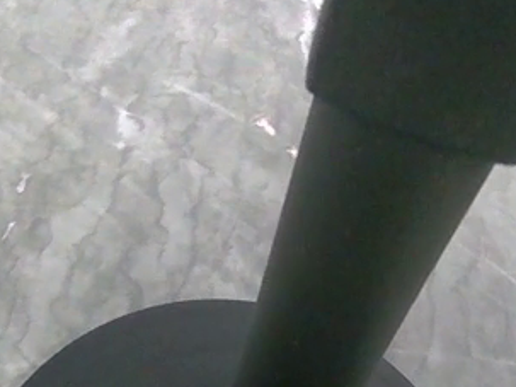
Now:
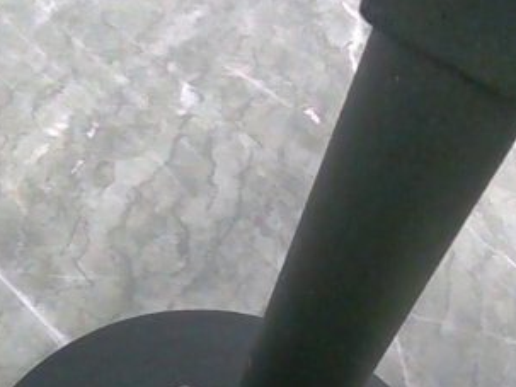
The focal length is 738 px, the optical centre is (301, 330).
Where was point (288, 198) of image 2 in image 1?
[248, 232]
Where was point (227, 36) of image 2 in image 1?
[164, 45]
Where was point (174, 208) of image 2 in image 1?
[121, 264]
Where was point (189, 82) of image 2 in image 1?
[126, 108]
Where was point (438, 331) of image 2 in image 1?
[424, 364]
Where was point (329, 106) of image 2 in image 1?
[284, 113]
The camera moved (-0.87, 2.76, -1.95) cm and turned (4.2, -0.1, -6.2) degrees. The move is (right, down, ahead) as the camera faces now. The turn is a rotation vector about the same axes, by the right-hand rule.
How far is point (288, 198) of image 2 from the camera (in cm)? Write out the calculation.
Same point in image 1: (248, 232)
Lens distortion: small
Corrected for the turn = (248, 232) rotated by (-4.2, 0.1, 6.2) degrees = (258, 281)
Disparity in y = 281 - 198 = 83 px
Pixels from centre = 281 - 330 = -49 px
Depth = (focal length × move down - pixels from centre × move ahead) / disparity = (738 × 2.76 - (-49) × (-1.95)) / 83 = (2036.88 - 95.55) / 83 = 1941.33 / 83 = 23.4 cm
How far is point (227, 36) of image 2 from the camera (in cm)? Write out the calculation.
Same point in image 1: (164, 45)
Lens distortion: small
Corrected for the turn = (164, 45) rotated by (-4.2, 0.1, 6.2) degrees = (197, 93)
Disparity in y = 93 - 36 = 57 px
Pixels from centre = 93 - 330 = -237 px
Depth = (focal length × move down - pixels from centre × move ahead) / disparity = (738 × 2.76 - (-237) × (-1.95)) / 57 = (2036.88 - 462.15) / 57 = 1574.73 / 57 = 27.6 cm
